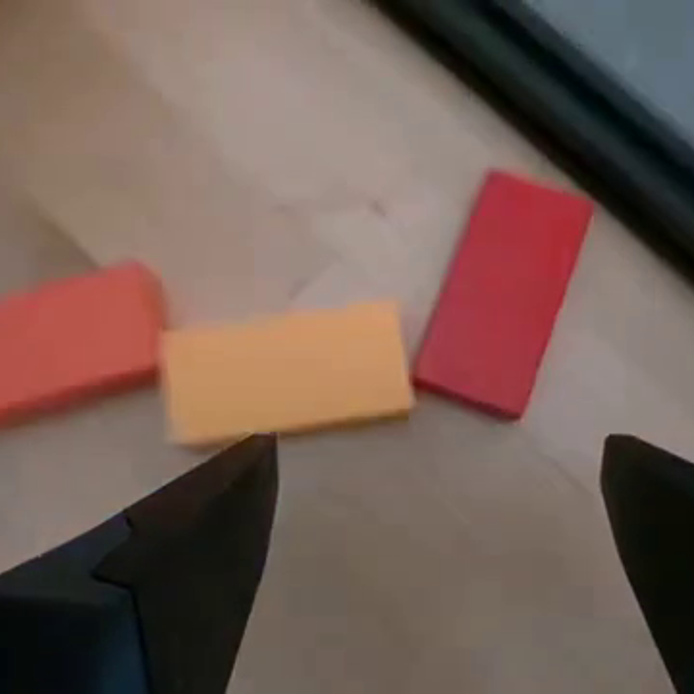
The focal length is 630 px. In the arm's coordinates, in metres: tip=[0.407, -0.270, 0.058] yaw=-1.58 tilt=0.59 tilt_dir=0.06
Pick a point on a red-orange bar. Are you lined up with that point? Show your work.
Red-orange bar: at (37, 344)
Going straight down, the gripper lands at: (430, 469)
Gap right in the image ≈ -0.097 m
Gap up in the image ≈ 0.029 m
Image right, in the arm's axes = (cos(yaw), sin(yaw)) = (cos(-1.58), sin(-1.58)) = (-0.009, -1.000)
Image up, in the arm's axes = (-sin(yaw), cos(yaw)) = (1.000, -0.009)
Move = gap right * image right + gap up * image up = -0.097 * (-0.009, -1.000) + 0.029 * (1.000, -0.009) = (0.030, 0.097) m
Goal = tip + move = (0.407, -0.270) + (0.030, 0.097) = (0.437, -0.173) m
Length of the move = sqrt(0.030^2 + 0.097^2) = 0.102 m
Lined up (within 0.02 m)? 0.102 >= 0.02, so no
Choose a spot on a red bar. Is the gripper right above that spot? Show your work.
Red bar: at (504, 290)
Going straight down, the gripper lands at: (430, 469)
Gap right in the image ≈ 0.019 m
Gap up in the image ≈ 0.043 m
Image right, in the arm's axes = (cos(yaw), sin(yaw)) = (cos(-1.58), sin(-1.58)) = (-0.009, -1.000)
Image up, in the arm's axes = (-sin(yaw), cos(yaw)) = (1.000, -0.009)
Move = gap right * image right + gap up * image up = 0.019 * (-0.009, -1.000) + 0.043 * (1.000, -0.009) = (0.043, -0.019) m
Goal = tip + move = (0.407, -0.270) + (0.043, -0.019) = (0.450, -0.289) m
Length of the move = sqrt(0.043^2 + (-0.019)^2) = 0.047 m
Lined up (within 0.02 m)? 0.047 >= 0.02, so no
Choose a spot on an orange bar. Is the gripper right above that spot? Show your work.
Orange bar: at (286, 373)
Going straight down, the gripper lands at: (430, 469)
Gap right in the image ≈ -0.035 m
Gap up in the image ≈ 0.023 m
Image right, in the arm's axes = (cos(yaw), sin(yaw)) = (cos(-1.58), sin(-1.58)) = (-0.009, -1.000)
Image up, in the arm's axes = (-sin(yaw), cos(yaw)) = (1.000, -0.009)
Move = gap right * image right + gap up * image up = -0.035 * (-0.009, -1.000) + 0.023 * (1.000, -0.009) = (0.023, 0.035) m
Goal = tip + move = (0.407, -0.270) + (0.023, 0.035) = (0.430, -0.235) m
Length of the move = sqrt(0.023^2 + 0.035^2) = 0.042 m
Lined up (within 0.02 m)? 0.042 >= 0.02, so no
